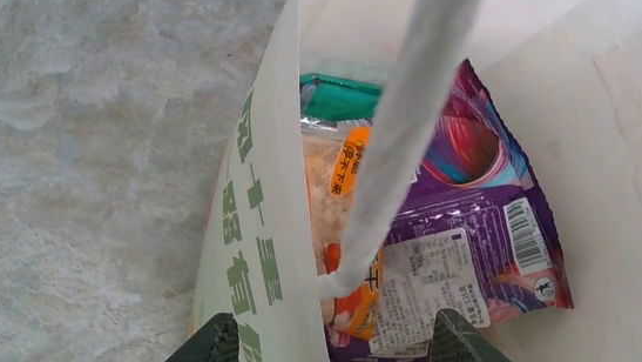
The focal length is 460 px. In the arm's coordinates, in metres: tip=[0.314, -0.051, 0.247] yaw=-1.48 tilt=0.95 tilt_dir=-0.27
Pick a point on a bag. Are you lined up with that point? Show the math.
Bag: pixel (585, 47)
Where the gripper would land if lowered straight down: (173, 353)
Gap right in the image ~ 0.149 m
Gap up in the image ~ 0.135 m
Image right, in the arm's axes = (cos(yaw), sin(yaw)) = (cos(-1.48), sin(-1.48)) = (0.091, -0.996)
Image up, in the arm's axes = (-sin(yaw), cos(yaw)) = (0.996, 0.091)
Move = gap right * image right + gap up * image up = 0.149 * (0.091, -0.996) + 0.135 * (0.996, 0.091) = (0.148, -0.136) m
Goal = tip + move = (0.314, -0.051) + (0.148, -0.136) = (0.462, -0.187) m
Length of the move = sqrt(0.148**2 + (-0.136)**2) = 0.201 m
Lined up (within 0.02 m)? 0.201 >= 0.02, so no
